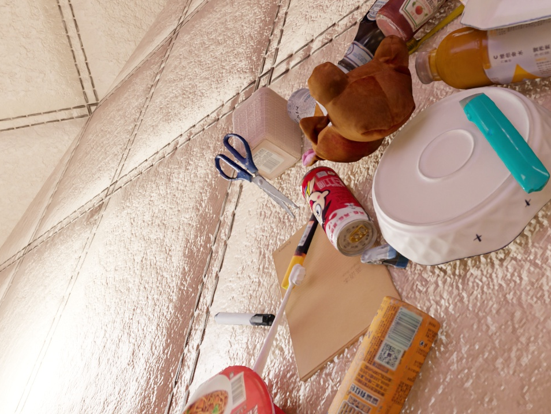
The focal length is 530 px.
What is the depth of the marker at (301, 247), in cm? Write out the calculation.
Opposite edges: (316, 218), (284, 289)
Actual size parallel to the image plane: about 9.9 cm
Size in pixels = sqrt((316 - 284)^2 + (289 - 218)^2) = 78 px
Depth = focal length * actual size / size in pixels = 530 * 9.9 / 78 = 67.3 cm
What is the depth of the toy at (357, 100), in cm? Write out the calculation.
Opposite edges: (400, 37), (304, 165)
Actual size parallel to the image plane: about 18.9 cm
Size in pixels = sqrt((400 - 304)^2 + (165 - 37)^2) = 160 px
Depth = focal length * actual size / size in pixels = 530 * 18.9 / 160 = 62.6 cm
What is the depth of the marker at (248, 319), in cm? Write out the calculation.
Opposite edges: (214, 318), (273, 320)
Actual size parallel to the image plane: about 8.1 cm
Size in pixels = sqrt((273 - 214)^2 + (320 - 318)^2) = 59 px
Depth = focal length * actual size / size in pixels = 530 * 8.1 / 59 = 72.8 cm
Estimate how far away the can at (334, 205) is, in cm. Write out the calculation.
Opposite edges: (308, 170), (364, 250)
Actual size parallel to the image plane: about 11.7 cm
Size in pixels = sqrt((364 - 308)^2 + (250 - 170)^2) = 98 px
Depth = focal length * actual size / size in pixels = 530 * 11.7 / 98 = 63.3 cm
